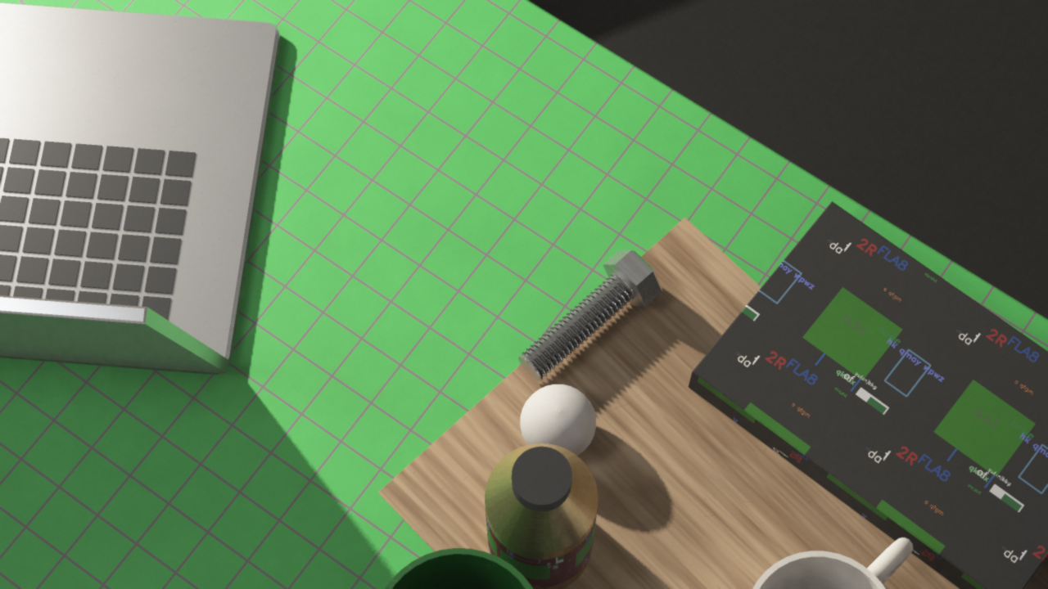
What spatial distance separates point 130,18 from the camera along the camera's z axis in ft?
3.750

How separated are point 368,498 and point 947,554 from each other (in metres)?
0.322

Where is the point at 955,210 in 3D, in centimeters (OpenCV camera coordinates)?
(45.7, -8.9, 194.5)

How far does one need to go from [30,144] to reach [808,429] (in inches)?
19.42

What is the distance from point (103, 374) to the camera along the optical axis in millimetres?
1068

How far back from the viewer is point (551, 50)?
3.764 feet

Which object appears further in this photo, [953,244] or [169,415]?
[953,244]

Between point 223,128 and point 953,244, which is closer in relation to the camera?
point 223,128

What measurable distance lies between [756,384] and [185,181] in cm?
36.0

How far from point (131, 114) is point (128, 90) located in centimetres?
1.7

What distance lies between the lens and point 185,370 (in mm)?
1059

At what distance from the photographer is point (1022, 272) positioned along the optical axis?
1918 millimetres

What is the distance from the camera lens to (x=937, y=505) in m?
1.006

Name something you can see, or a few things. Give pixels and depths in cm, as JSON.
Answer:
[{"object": "bolt", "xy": [594, 312], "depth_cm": 105.4}]

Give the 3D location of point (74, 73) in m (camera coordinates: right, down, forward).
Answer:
(-0.276, -0.136, 1.128)

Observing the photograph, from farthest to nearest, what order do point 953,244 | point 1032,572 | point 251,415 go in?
point 953,244 > point 251,415 > point 1032,572

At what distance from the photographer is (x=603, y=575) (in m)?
1.021

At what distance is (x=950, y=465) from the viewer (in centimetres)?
101.5
